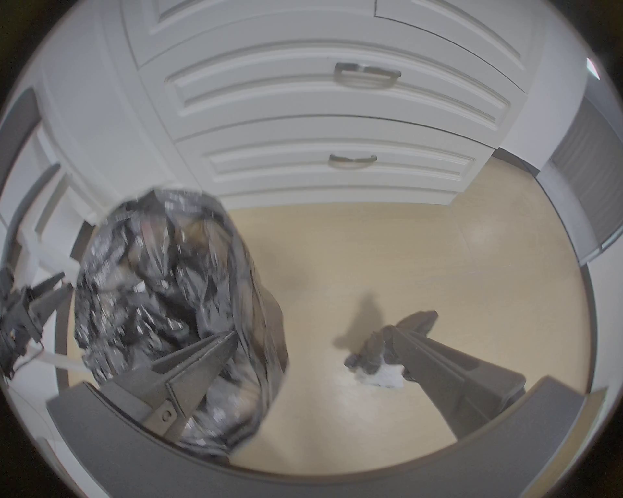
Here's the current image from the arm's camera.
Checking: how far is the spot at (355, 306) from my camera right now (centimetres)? Around 36.8 cm.
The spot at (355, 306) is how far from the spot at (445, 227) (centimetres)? Approximately 40.2 cm.
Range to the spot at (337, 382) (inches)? That's 11.5 in.
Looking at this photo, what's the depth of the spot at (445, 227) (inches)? That's 18.1 in.
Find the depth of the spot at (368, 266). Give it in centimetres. The spot at (368, 266) sits about 41.1 cm away.
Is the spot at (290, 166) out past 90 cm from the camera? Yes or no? No
